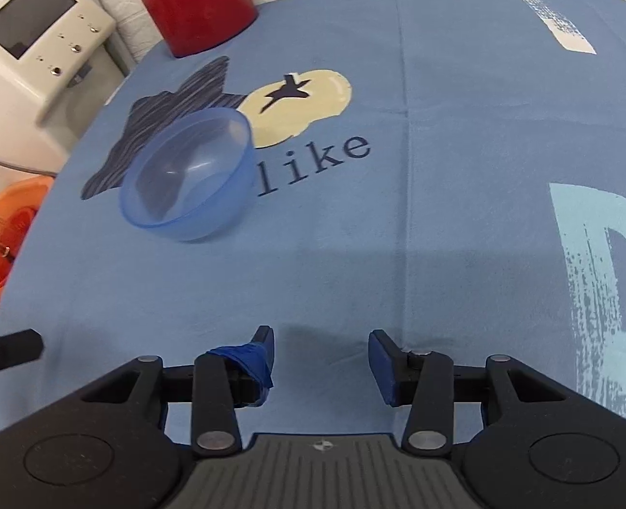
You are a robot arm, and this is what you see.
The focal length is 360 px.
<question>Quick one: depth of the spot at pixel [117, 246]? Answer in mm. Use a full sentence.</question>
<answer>Looking through the camera, the spot at pixel [117, 246] is about 263 millimeters away.</answer>
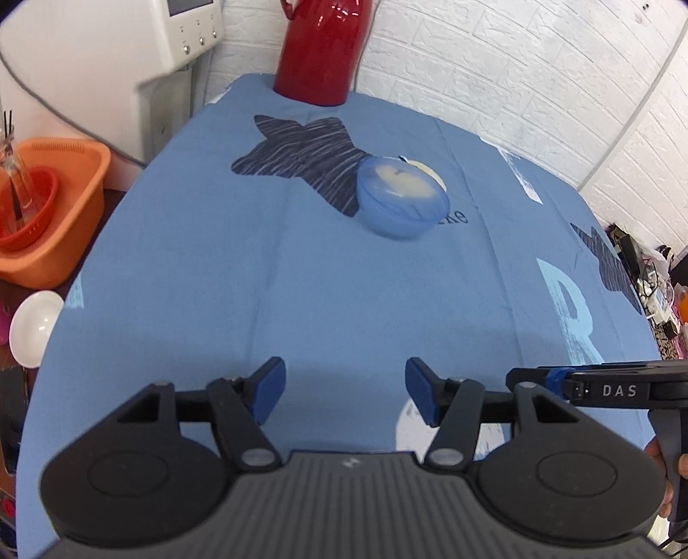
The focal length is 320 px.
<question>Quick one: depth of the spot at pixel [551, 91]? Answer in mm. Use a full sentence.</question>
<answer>Looking through the camera, the spot at pixel [551, 91] is about 517 millimeters away.</answer>
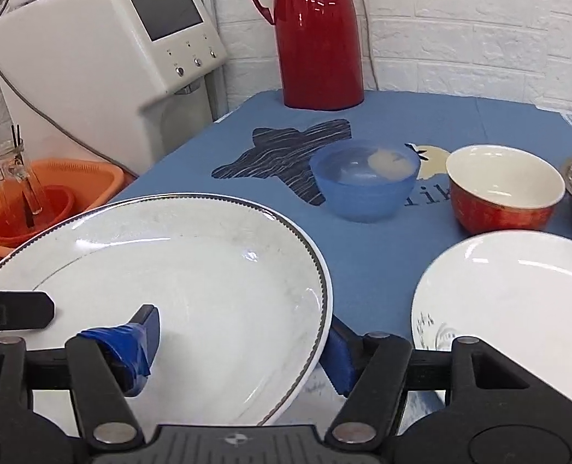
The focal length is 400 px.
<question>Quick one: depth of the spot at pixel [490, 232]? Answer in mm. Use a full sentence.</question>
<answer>Looking through the camera, the spot at pixel [490, 232] is about 290 millimeters away.</answer>
